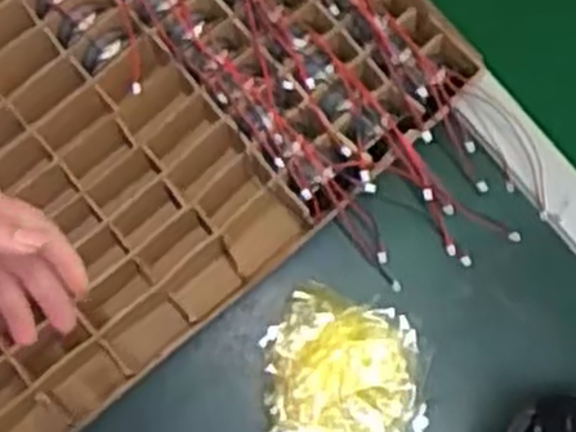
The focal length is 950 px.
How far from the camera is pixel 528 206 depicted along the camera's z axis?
734mm

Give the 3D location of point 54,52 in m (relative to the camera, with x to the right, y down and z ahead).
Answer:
(-0.173, -0.121, 0.695)

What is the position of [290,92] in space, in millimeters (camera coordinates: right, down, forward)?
(2, -90, 691)

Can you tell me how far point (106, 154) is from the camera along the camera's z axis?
2.278ft

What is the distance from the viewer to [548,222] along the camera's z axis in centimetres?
73.8

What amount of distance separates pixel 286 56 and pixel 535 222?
0.23 metres

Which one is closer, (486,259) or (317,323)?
(317,323)

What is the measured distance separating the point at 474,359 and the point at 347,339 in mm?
149

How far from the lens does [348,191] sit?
68.2cm

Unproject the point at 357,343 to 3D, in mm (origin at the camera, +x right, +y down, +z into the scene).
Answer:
(45, 83, 630)

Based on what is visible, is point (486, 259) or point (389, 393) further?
point (486, 259)

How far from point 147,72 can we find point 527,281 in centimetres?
32.8

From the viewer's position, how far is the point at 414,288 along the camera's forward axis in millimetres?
729

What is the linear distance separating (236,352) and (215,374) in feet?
0.07

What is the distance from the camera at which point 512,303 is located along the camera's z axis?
735 mm

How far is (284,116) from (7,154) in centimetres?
20.3

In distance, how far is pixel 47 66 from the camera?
0.69m

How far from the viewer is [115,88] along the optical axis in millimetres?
696

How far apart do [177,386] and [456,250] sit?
234 mm

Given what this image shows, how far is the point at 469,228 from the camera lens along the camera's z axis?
726 millimetres
